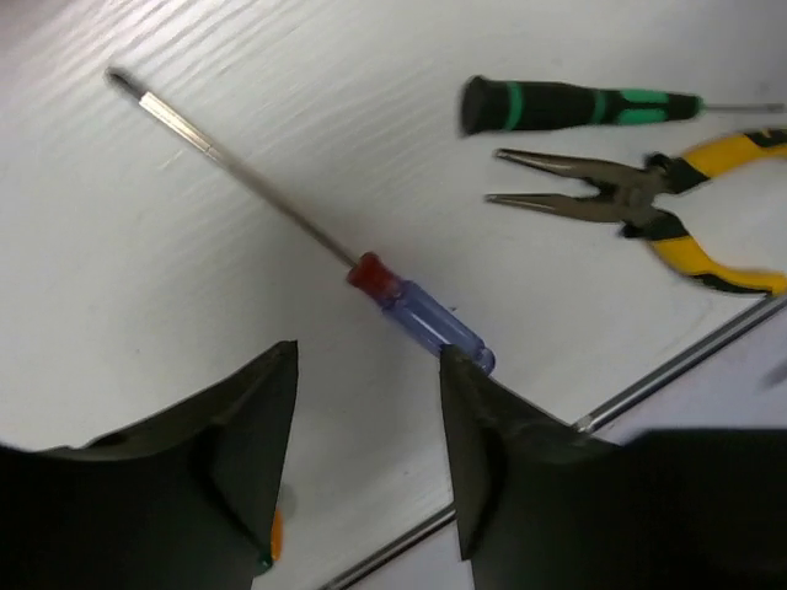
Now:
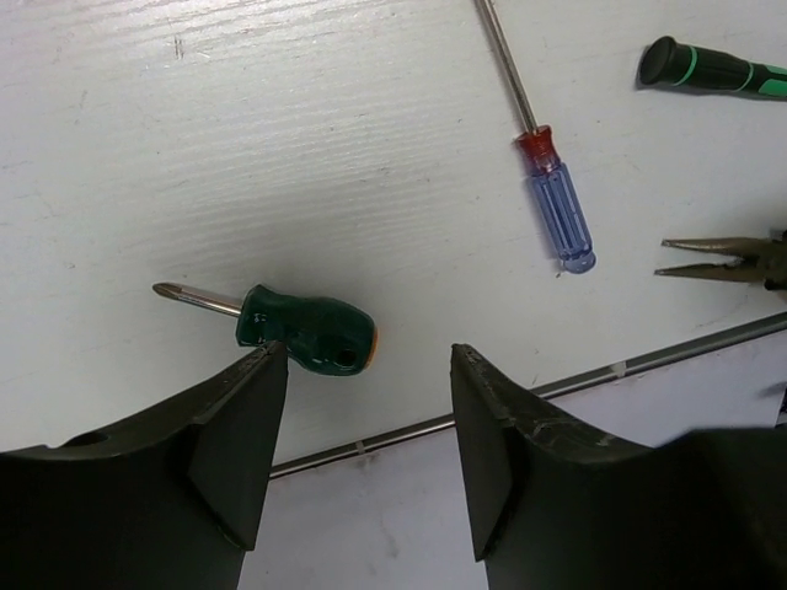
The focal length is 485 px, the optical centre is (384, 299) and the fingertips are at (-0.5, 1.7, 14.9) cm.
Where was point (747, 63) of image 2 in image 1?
[591, 92]
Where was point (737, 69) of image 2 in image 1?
[578, 106]
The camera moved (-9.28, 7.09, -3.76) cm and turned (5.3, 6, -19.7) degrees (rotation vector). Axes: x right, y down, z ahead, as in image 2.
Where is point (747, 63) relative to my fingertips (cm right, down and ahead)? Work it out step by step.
Match in image 1: (591, 92)
Lens distortion: small
Without the rotation = (591, 92) rotated by (-5.3, -6, 19.7) degrees = (575, 217)
Disparity in x = 575 - 747 = -172 px
Pixels from centre = 575 - 384 = 191 px
Depth = (focal length · move right - pixels from centre · move ahead) / disparity = (485 · (-9.28) - 191 · (-3.76)) / (-172) = (-4500.8 - (-718.16)) / (-172) = -3782.64 / (-172) = 22.0 cm
Right of the camera ≈ 16.7 cm
Down from the camera ≈ -10.9 cm
Offset = (right, down, depth) - fingertips = (16.7, -10.9, 22.0) - (-0.5, 1.7, 14.9) = (17.2, -12.6, 7.1) cm
Between the fingers? no
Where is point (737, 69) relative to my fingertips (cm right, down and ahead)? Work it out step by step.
Match in image 1: (578, 106)
Lens distortion: small
Without the rotation = (578, 106) rotated by (-5.3, -6, 19.7) degrees = (560, 224)
Disparity in x = 560 - 737 = -177 px
Pixels from centre = 560 - 384 = 176 px
Depth = (focal length · move right - pixels from centre · move ahead) / disparity = (485 · (-9.28) - 176 · (-3.76)) / (-177) = (-4500.8 - (-661.76)) / (-177) = -3839.04 / (-177) = 21.7 cm
Right of the camera ≈ 16.0 cm
Down from the camera ≈ -10.5 cm
Offset = (right, down, depth) - fingertips = (16.0, -10.5, 21.7) - (-0.5, 1.7, 14.9) = (16.5, -12.2, 6.8) cm
Between the fingers? no
